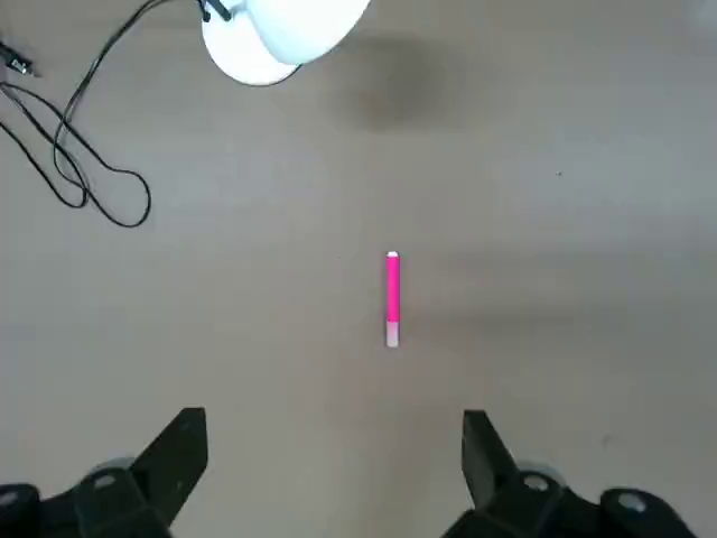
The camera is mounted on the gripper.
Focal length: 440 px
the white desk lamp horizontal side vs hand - left
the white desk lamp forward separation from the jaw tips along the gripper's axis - 7.0 inches
